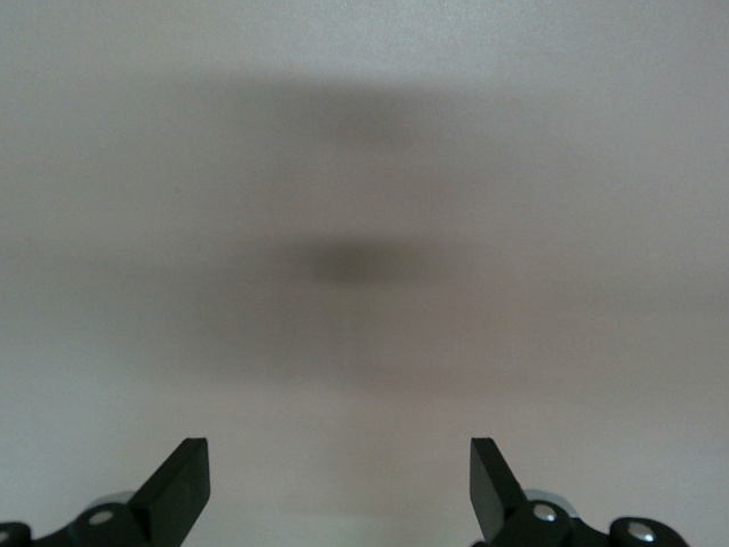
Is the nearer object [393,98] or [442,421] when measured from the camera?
[393,98]

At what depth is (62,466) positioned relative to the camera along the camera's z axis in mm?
397

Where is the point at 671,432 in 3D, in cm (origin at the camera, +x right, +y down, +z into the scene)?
(24.7, 12.9, 35.2)

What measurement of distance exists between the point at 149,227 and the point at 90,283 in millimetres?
69

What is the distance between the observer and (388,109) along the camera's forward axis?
27.5 cm

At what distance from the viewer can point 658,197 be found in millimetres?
290

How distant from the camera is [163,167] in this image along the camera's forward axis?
29.5 centimetres

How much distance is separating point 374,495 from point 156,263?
26.7 cm

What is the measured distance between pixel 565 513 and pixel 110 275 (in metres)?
0.330

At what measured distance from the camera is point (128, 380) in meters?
0.361

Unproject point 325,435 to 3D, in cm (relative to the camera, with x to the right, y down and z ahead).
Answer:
(-3.2, 13.4, 36.7)

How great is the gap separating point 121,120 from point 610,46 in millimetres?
301

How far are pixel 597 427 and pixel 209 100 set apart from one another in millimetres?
374

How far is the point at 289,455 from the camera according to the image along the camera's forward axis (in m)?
0.376

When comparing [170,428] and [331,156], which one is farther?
[170,428]

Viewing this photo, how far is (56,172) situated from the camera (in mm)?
299

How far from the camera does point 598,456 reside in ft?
1.191

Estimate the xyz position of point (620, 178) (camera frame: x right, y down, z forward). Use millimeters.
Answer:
(167, -62, 287)

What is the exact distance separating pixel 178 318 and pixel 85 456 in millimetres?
172

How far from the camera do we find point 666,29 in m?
0.253

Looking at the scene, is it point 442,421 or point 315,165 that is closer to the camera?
point 315,165
